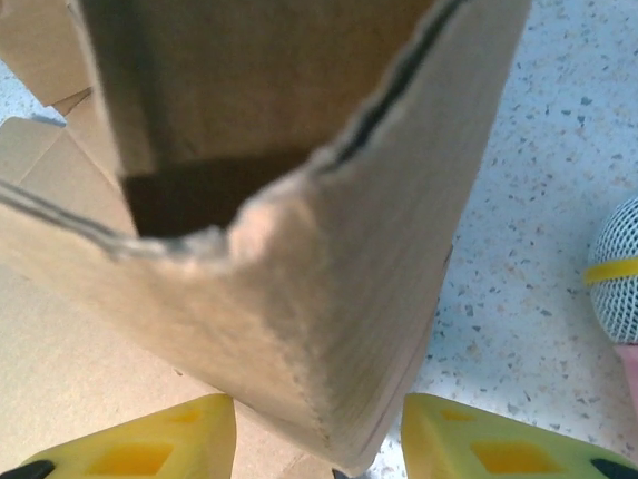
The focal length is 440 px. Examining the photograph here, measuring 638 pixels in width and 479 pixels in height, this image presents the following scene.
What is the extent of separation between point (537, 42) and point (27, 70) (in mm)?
290

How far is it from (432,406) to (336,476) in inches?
4.48

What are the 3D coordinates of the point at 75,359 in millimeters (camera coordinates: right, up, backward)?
(-117, -58, -205)

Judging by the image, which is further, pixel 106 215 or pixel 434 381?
pixel 106 215

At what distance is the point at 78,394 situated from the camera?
7.78 inches

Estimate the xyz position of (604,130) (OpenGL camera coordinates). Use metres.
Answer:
(0.120, 0.046, -0.186)

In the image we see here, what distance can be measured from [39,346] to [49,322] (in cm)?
1.3

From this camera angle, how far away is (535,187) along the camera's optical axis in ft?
0.615

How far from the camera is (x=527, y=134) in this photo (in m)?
0.197

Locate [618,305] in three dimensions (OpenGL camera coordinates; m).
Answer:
(0.091, -0.020, -0.132)

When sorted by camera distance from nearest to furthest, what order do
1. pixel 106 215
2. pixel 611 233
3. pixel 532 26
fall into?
pixel 611 233, pixel 532 26, pixel 106 215

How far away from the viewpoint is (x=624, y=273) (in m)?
0.130

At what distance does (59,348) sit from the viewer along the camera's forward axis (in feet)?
0.688

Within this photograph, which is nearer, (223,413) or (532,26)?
(223,413)

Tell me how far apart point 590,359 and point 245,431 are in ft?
0.438

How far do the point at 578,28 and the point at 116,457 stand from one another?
24.5 cm

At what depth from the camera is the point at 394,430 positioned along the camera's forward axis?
0.172 metres

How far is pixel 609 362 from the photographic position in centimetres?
15.8

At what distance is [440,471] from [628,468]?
26mm

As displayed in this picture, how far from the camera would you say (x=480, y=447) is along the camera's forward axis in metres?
0.070

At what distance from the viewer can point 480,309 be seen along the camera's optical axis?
0.584 ft

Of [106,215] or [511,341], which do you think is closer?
[511,341]

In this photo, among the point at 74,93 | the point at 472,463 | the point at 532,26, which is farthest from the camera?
the point at 74,93
